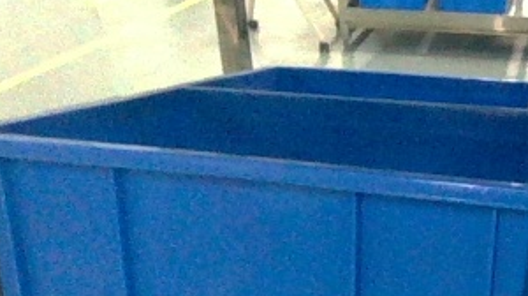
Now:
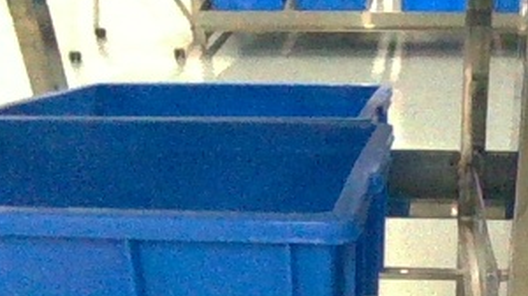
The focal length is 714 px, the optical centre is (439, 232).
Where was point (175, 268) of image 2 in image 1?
[391, 222]
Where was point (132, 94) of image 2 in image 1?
[310, 77]
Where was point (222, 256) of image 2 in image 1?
[435, 215]
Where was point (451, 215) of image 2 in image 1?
out of view
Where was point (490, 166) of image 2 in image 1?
out of view
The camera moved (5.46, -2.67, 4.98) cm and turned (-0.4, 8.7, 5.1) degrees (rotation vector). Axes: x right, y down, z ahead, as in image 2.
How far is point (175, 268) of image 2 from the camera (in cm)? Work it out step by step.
Same point in image 1: (391, 222)
Lens distortion: small
Corrected for the turn = (391, 222) rotated by (0.4, -8.7, -5.1) degrees = (279, 226)
Parallax in x = 279 - 175 = 104 px
Pixels from centre = 279 - 439 = -160 px
Depth = (focal length × move right - pixels from centre × move ahead) / parallax = (714 × 5.46 - (-160) × 4.98) / 104 = (3898.44 - (-796.8)) / 104 = 4695.24 / 104 = 45.1 cm
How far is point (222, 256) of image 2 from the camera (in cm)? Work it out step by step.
Same point in image 1: (435, 215)
Lens distortion: small
Corrected for the turn = (435, 215) rotated by (0.4, -8.7, -5.1) degrees = (324, 215)
Parallax in x = 324 - 222 = 102 px
Pixels from centre = 324 - 439 = -115 px
Depth = (focal length × move right - pixels from centre × move ahead) / parallax = (714 × 5.46 - (-115) × 4.98) / 102 = (3898.44 - (-572.7)) / 102 = 4471.14 / 102 = 43.8 cm
